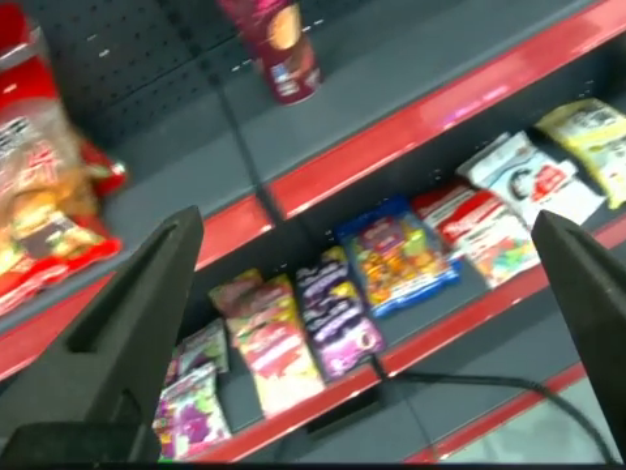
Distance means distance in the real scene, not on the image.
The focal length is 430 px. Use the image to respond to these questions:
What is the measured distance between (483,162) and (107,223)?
66.3 centimetres

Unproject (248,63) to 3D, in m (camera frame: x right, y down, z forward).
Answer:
(-0.096, -0.257, 0.658)

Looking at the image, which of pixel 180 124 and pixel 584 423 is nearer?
pixel 180 124

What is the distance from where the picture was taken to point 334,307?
0.82 m

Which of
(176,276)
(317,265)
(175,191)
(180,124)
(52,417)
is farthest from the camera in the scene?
(317,265)

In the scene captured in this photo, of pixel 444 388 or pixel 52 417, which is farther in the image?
pixel 444 388

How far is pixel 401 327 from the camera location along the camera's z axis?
2.456ft

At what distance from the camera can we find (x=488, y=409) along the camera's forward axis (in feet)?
3.23

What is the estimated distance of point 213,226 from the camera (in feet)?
1.48

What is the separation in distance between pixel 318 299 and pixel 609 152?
24.42 inches

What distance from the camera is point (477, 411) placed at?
990 mm

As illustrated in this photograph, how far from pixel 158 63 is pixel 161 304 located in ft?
2.06

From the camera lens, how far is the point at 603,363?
9.0cm

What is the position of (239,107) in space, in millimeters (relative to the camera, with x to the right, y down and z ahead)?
(-99, -173, 598)

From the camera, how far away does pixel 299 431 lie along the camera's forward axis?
111.1 cm

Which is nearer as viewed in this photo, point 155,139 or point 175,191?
point 175,191

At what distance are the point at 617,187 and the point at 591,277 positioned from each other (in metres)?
0.80

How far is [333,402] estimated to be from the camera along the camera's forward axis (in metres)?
0.75

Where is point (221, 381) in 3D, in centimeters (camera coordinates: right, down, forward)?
(-17.5, 28.2, 83.3)

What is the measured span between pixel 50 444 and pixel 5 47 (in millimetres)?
636

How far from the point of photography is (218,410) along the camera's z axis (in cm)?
77.2

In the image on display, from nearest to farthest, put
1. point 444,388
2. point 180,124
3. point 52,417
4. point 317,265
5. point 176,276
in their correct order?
point 52,417, point 176,276, point 180,124, point 317,265, point 444,388

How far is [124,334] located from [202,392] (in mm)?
784
